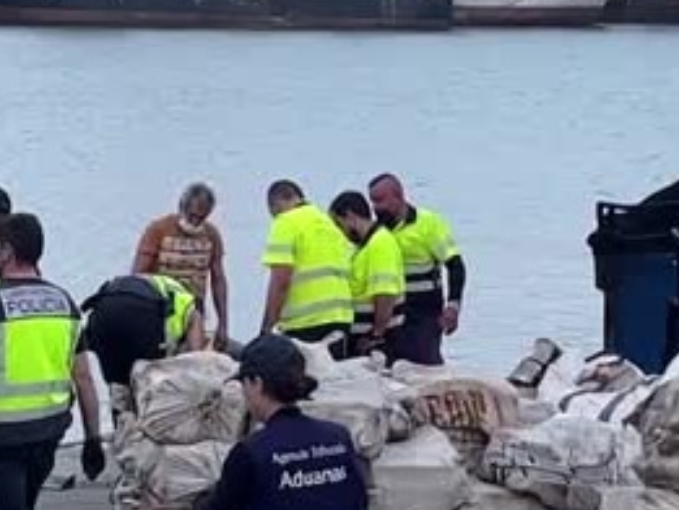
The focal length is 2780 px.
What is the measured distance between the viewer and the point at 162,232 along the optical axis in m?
14.7

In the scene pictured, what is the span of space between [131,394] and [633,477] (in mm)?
2096

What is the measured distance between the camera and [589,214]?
172ft

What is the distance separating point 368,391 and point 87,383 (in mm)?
1176

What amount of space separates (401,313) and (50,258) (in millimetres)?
25750

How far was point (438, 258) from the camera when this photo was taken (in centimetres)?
1567

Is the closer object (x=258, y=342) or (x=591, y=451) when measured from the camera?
(x=258, y=342)

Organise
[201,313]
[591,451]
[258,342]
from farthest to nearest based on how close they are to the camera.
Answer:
[201,313] → [591,451] → [258,342]

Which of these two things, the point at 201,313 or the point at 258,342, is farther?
the point at 201,313

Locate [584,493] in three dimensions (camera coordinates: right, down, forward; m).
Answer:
(0.90, 0.88, 10.33)

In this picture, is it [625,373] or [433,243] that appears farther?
[433,243]

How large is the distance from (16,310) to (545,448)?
7.91 feet

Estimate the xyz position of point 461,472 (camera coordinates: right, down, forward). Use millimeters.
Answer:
(447, 794, 10214)

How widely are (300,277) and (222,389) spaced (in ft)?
12.9

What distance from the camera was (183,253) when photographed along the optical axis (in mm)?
14675

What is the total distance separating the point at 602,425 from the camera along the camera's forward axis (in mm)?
10553

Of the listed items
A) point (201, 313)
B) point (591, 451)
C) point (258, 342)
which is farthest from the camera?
point (201, 313)

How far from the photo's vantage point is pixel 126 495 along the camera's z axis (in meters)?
10.2

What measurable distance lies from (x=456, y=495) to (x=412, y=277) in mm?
5367

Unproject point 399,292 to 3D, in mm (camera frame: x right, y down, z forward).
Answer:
(316, 199, 14739)

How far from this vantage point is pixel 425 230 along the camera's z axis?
51.0 ft

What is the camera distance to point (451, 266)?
52.7ft

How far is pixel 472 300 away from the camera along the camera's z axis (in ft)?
125
